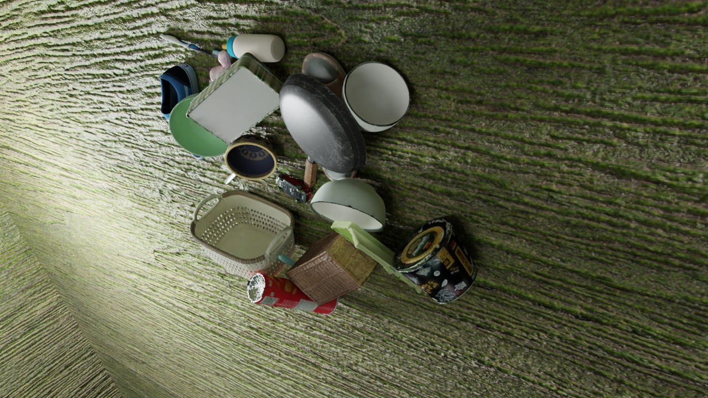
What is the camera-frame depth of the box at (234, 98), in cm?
100.8
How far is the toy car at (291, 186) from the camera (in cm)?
113.8
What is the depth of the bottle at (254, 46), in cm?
97.5
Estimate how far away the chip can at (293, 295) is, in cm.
120.6
